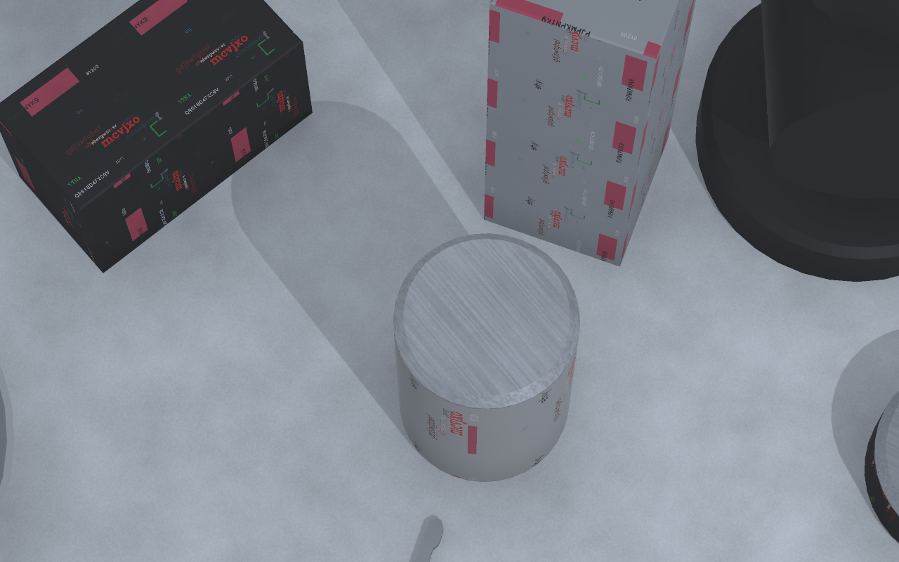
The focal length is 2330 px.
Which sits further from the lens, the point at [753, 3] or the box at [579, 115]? That's the point at [753, 3].
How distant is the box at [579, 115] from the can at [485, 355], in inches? 4 inches
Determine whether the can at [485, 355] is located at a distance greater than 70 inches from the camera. nope
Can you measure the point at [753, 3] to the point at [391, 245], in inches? Just about 8 inches.
